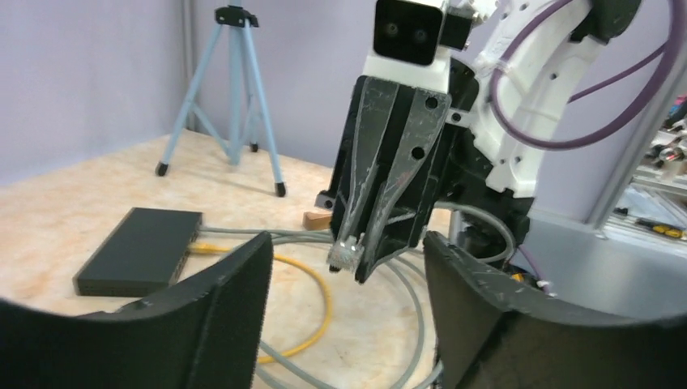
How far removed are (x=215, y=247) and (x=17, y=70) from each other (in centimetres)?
46.1

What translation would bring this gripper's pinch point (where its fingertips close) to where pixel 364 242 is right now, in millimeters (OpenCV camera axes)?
(7, 3, 17)

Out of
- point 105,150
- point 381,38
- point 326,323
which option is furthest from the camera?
point 105,150

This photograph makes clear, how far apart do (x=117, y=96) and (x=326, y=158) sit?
0.482 meters

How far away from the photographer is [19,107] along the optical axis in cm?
58.5

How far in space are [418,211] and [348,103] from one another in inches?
25.09

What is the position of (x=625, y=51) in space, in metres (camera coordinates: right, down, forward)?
(0.493, -0.255, 0.617)

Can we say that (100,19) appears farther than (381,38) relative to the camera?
Yes

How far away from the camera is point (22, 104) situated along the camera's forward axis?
58.8 centimetres

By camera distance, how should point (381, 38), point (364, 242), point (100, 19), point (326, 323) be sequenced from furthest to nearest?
point (100, 19) > point (326, 323) > point (381, 38) > point (364, 242)

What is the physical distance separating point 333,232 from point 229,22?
0.522m

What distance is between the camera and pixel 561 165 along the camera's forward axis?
0.733 metres

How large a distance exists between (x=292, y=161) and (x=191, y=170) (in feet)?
0.732

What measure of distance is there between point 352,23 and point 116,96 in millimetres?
534

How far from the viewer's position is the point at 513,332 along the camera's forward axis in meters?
0.068

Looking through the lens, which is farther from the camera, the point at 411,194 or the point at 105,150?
the point at 105,150

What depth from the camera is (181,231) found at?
0.482 m

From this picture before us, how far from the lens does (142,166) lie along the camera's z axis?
692mm

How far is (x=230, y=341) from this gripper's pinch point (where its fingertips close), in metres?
0.067

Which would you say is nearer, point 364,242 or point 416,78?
point 364,242

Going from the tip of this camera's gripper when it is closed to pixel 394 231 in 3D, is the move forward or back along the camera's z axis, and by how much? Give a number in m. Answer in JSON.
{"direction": "forward", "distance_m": 0.071}

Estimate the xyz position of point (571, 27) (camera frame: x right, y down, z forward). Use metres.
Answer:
(0.220, -0.165, 0.342)

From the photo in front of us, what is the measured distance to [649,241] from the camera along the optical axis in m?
0.725

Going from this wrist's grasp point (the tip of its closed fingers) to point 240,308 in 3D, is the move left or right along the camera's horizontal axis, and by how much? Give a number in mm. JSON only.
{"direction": "left", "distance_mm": 32}

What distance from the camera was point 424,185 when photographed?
219 millimetres

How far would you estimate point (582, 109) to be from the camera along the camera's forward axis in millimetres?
681

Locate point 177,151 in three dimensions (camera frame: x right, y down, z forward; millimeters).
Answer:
(-385, -96, 782)
